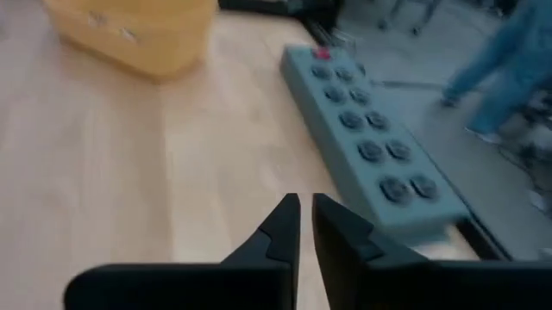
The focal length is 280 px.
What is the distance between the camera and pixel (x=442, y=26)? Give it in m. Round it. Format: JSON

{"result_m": 4.16}

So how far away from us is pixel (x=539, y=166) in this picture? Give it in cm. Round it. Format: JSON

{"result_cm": 213}

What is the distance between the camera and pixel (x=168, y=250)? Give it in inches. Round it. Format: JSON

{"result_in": 9}

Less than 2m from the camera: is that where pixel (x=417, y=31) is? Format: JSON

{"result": false}

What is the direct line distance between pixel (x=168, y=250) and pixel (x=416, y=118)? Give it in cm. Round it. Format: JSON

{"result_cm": 227}

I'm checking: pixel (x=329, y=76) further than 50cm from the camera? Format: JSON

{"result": false}

